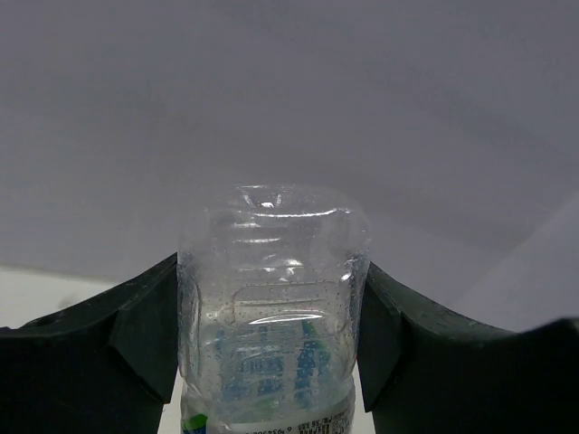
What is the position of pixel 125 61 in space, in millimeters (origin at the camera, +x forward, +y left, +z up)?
(432, 193, 196)

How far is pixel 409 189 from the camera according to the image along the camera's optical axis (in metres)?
0.661

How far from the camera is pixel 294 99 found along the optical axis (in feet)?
1.666

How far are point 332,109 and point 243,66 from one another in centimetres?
14.5

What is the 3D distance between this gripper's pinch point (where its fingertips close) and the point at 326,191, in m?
0.490

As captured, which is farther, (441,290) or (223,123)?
(441,290)

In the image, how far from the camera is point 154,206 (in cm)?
58.0

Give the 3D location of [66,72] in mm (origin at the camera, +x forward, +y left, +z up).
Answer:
(428, 263, 180)

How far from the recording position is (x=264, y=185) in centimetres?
59.5

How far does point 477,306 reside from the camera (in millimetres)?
901

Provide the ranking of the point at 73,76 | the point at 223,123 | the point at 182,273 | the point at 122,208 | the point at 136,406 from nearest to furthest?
the point at 136,406
the point at 182,273
the point at 73,76
the point at 223,123
the point at 122,208

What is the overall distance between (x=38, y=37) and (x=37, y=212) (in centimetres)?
26.5

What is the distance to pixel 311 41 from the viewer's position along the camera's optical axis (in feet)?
1.512

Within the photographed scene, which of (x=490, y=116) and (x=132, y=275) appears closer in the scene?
(x=490, y=116)

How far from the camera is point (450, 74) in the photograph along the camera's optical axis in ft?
1.729

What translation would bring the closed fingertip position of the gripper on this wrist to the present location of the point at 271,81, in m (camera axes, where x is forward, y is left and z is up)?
(0.335, 0.009, 0.206)

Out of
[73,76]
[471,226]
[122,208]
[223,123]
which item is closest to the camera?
[73,76]

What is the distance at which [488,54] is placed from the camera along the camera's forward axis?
0.516m

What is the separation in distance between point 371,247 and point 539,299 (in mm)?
401

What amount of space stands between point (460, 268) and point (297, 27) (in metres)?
0.693

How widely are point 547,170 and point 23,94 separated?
88.9 centimetres

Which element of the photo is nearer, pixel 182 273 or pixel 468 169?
pixel 182 273

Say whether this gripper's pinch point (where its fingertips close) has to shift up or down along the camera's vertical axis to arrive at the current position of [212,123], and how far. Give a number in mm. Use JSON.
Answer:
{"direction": "up", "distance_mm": 155}

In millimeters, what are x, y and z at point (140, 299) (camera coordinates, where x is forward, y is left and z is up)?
(92, 37, -21)

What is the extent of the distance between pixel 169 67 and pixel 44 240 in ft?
1.196

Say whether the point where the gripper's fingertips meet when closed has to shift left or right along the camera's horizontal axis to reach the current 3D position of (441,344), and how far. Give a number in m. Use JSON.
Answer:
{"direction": "right", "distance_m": 0.032}

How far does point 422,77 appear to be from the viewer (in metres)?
0.522
